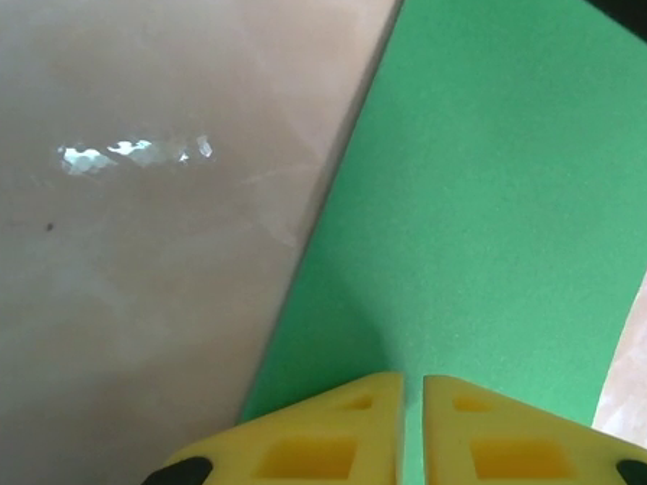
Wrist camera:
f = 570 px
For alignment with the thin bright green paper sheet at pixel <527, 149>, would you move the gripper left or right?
right

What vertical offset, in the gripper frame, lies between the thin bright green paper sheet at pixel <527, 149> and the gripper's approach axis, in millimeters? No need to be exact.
up 31

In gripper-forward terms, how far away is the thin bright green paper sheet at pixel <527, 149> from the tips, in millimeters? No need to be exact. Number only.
35

